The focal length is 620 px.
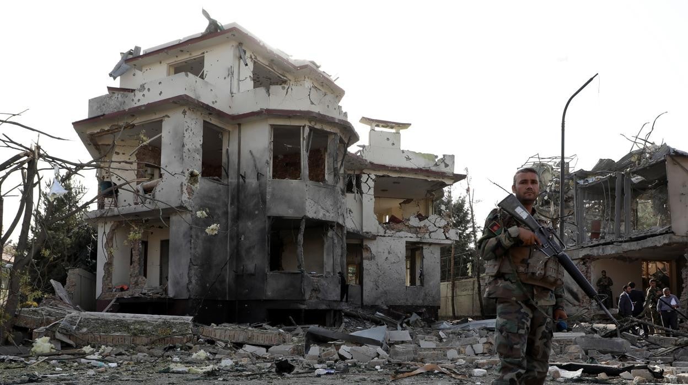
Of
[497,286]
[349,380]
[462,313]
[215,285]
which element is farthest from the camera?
[462,313]

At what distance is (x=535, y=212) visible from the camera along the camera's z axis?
15.5 ft

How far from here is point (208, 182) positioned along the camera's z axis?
17.3 m

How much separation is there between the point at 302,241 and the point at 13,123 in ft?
50.3

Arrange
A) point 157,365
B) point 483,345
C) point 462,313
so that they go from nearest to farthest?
point 157,365 < point 483,345 < point 462,313

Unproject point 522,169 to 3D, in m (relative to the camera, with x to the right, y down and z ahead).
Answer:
(1.32, -0.17, 4.57)

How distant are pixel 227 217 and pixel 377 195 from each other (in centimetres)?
1097

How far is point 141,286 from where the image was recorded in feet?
58.5

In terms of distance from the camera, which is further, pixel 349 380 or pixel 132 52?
pixel 132 52

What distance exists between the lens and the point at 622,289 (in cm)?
2203

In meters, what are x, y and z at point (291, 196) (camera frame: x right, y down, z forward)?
(-1.49, 0.12, 17.55)

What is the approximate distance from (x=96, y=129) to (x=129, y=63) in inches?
142

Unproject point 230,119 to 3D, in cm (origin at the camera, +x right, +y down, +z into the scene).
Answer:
(-331, -212, 1797)

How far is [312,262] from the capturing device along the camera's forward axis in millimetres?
20422

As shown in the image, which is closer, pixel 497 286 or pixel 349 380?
pixel 497 286

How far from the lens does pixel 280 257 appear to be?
21031mm

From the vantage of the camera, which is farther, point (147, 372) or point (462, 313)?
point (462, 313)

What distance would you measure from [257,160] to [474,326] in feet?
26.2

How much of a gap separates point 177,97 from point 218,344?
7.33 metres

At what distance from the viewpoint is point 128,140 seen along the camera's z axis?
19.3 meters

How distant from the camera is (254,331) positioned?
12.5 meters

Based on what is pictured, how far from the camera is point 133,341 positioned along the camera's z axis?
11141 mm

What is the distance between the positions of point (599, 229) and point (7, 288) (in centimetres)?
2024
